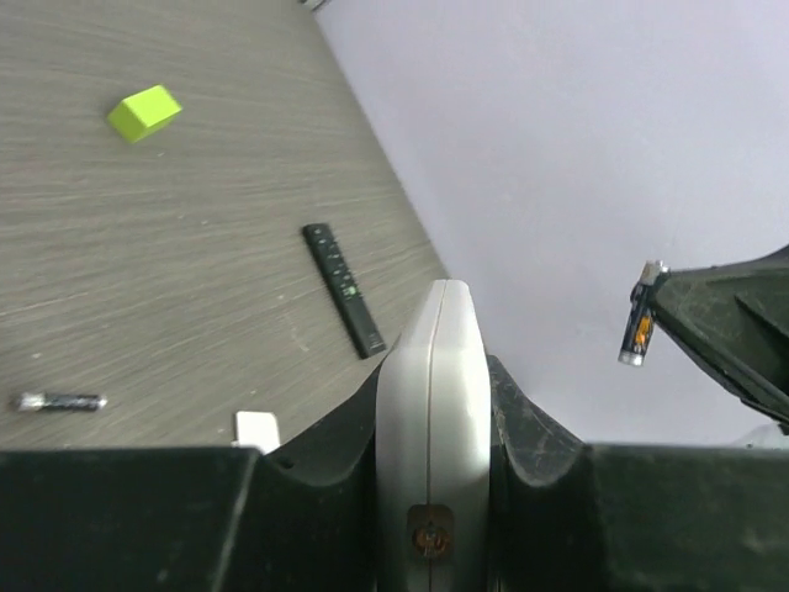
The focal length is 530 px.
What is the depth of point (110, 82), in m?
0.423
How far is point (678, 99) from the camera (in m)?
0.702
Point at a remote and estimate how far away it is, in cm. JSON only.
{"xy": [340, 280], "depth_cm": 55.7}
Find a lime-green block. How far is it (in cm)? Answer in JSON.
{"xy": [148, 110], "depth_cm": 41.1}
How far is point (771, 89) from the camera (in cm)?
66.7
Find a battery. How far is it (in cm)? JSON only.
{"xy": [641, 320], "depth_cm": 21.4}
